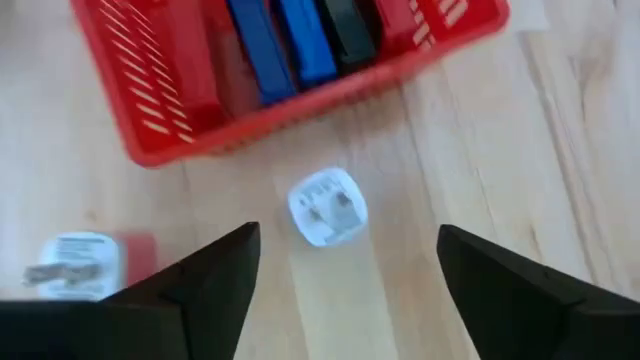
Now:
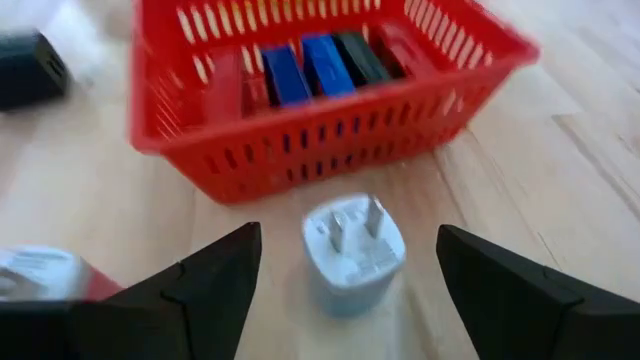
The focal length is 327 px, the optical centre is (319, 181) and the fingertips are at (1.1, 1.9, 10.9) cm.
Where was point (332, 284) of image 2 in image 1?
[313, 244]
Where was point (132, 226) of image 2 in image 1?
[134, 182]
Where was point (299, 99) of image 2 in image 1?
[278, 77]
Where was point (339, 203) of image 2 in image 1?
[317, 176]
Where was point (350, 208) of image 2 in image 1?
[326, 181]
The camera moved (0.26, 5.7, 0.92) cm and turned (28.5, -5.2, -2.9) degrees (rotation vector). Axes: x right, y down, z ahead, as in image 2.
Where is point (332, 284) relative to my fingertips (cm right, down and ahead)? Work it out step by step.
Same point in image 1: (313, 244)
Lens distortion: small
Without the rotation = (313, 244) rotated by (-28.5, 5.2, 2.9) degrees = (337, 450)
Disparity in y = 450 − 284 = 166 px
Pixels from centre = 450 − 181 = 269 px
Depth = (focal length × move down − pixels from centre × move ahead) / disparity = (327 × 5.7 − 269 × 0.92) / 166 = (1863.9 − 247.48) / 166 = 1616.42 / 166 = 9.7 cm
Right of the camera = (x − centre x) × depth / focal length = (332 − 319) × 9.7 / 327 = 0.4 cm
Down from the camera = (y − centre y) × depth / focal length = (284 − 181) × 9.7 / 327 = 3.1 cm
From the fingertips = (right, down, depth) − fingertips = (0.4, 3.1, 9.7) − (1.1, 1.9, 10.9) = (-0.7, 1.2, -1.2) cm
Would the fingertips close on that exact spot? yes
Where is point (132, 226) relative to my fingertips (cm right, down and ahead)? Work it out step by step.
Same point in image 1: (134, 182)
Lens distortion: small
Without the rotation = (134, 182) rotated by (-28.5, 5.2, 2.9) degrees = (147, 345)
Disparity in y = 345 − 226 = 119 px
Pixels from centre = 345 − 181 = 164 px
Depth = (focal length × move down − pixels from centre × move ahead) / disparity = (327 × 5.7 − 164 × 0.92) / 119 = (1863.9 − 150.88) / 119 = 1713.02 / 119 = 14.4 cm
Right of the camera = (x − centre x) × depth / focal length = (132 − 319) × 14.4 / 327 = -8.2 cm
Down from the camera = (y − centre y) × depth / focal length = (226 − 181) × 14.4 / 327 = 2.0 cm
From the fingertips = (right, down, depth) − fingertips = (-8.2, 2.0, 14.4) − (1.1, 1.9, 10.9) = (-9.3, 0.1, 3.5) cm
Would the fingertips close on that exact spot? no
